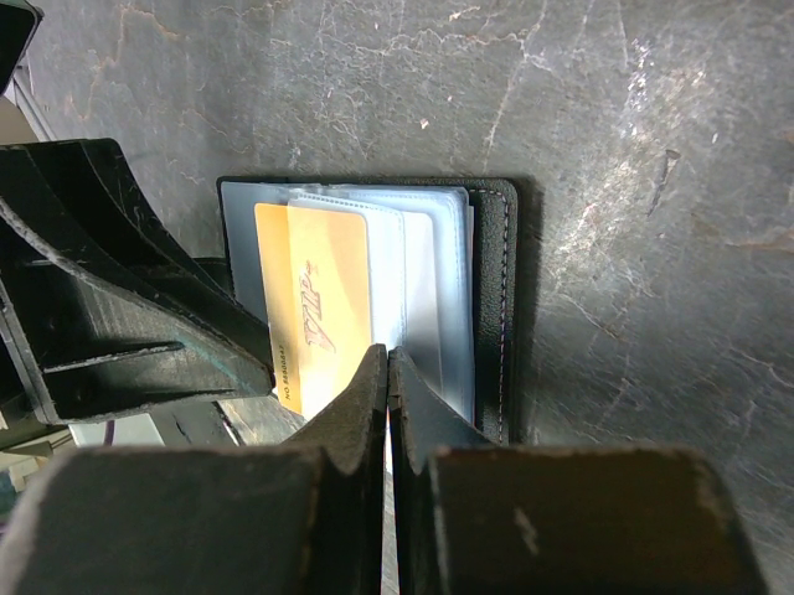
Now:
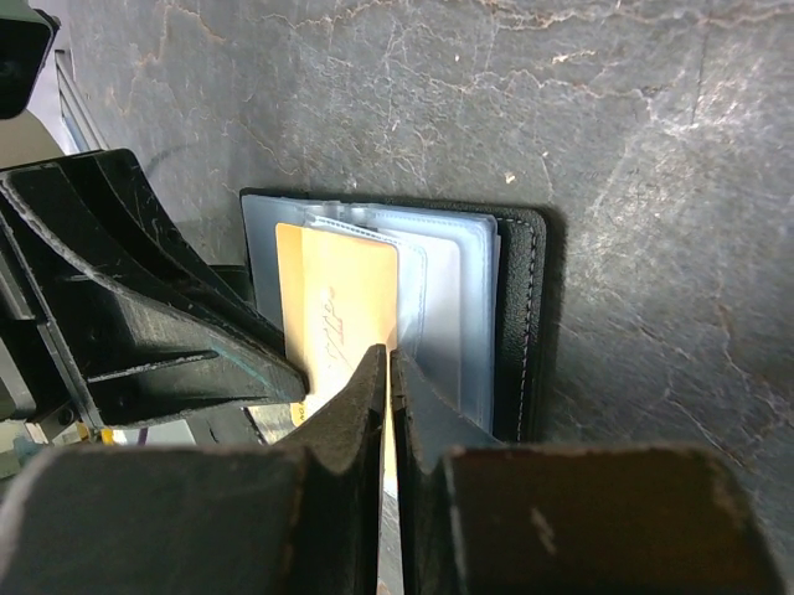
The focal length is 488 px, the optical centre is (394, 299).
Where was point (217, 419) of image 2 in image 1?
[184, 414]
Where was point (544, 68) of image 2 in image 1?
[443, 26]
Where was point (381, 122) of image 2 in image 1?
[318, 91]
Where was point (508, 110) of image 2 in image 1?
[418, 65]
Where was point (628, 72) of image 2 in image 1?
[505, 20]
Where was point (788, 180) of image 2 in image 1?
[621, 91]
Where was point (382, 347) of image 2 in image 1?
moved
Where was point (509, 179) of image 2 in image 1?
[423, 124]
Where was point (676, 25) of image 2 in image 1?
out of view
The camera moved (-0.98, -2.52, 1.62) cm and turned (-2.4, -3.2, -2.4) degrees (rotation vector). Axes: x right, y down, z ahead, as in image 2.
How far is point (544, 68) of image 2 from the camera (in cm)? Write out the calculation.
Same point in image 1: (443, 26)
Lens distortion: small
Corrected for the turn = (443, 26) rotated by (2.4, 3.2, 2.4) degrees = (485, -1)
Parallax in y = -1 - 68 = -69 px
Pixels from centre = -1 - 299 = -300 px
Depth = (focal length * move down - pixels from centre * move ahead) / parallax = (488 * (-2.52) - (-300) * 1.62) / (-69) = (-1229.76 - (-486)) / (-69) = -743.76 / (-69) = 10.8 cm
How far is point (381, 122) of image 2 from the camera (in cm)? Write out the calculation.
Same point in image 1: (318, 91)
Lens distortion: small
Corrected for the turn = (318, 91) rotated by (2.4, 3.2, 2.4) degrees = (354, 65)
Parallax in y = 65 - 122 = -57 px
Pixels from centre = 65 - 299 = -234 px
Depth = (focal length * move down - pixels from centre * move ahead) / parallax = (488 * (-2.52) - (-234) * 1.62) / (-57) = (-1229.76 - (-379.08)) / (-57) = -850.68 / (-57) = 14.9 cm
